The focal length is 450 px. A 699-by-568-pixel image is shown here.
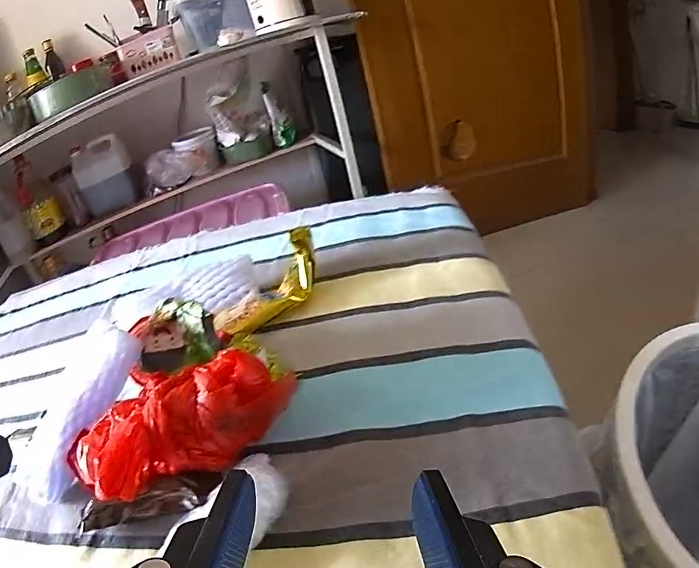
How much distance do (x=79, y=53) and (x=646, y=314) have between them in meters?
1.686

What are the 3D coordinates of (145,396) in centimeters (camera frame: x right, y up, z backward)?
(-10.0, -5.2, -20.0)

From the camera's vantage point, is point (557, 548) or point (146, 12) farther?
point (146, 12)

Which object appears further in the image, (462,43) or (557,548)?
(462,43)

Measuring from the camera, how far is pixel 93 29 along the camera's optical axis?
0.892 meters

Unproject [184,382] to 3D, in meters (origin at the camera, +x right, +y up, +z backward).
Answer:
(-0.076, -0.043, -0.194)

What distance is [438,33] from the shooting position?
3.471ft

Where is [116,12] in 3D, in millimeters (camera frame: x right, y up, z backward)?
(-589, 763, -934)

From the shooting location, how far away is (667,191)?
61.24 inches

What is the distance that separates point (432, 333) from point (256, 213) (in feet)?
2.745

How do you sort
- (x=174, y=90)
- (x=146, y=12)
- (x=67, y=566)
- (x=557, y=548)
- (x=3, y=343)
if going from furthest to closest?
(x=174, y=90)
(x=146, y=12)
(x=3, y=343)
(x=67, y=566)
(x=557, y=548)

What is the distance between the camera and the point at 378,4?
0.979 m

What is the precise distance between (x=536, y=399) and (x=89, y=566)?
0.239 meters

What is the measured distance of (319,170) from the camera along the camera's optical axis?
1.437 meters

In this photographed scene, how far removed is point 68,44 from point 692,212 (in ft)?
7.184

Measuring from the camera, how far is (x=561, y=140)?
4.360 feet

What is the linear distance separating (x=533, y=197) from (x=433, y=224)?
45.56 inches

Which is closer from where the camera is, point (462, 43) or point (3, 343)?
point (3, 343)

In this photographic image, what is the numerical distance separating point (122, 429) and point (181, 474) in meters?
0.034

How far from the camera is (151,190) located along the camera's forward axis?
1.184m

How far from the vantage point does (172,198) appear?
1.241 meters

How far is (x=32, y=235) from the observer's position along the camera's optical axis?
1080 mm

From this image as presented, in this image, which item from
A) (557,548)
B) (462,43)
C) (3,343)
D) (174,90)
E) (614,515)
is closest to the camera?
(557,548)
